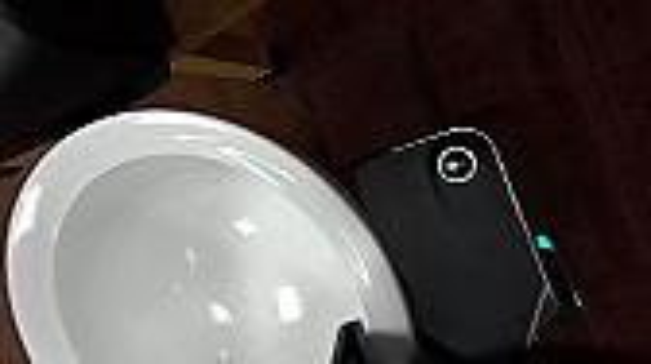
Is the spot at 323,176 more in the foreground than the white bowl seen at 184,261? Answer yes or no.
Yes
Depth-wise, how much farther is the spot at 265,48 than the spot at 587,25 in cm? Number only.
28.4
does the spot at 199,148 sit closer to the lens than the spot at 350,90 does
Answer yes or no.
Yes
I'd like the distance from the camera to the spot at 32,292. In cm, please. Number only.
15.1
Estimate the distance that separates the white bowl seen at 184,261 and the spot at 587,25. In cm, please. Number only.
78.7
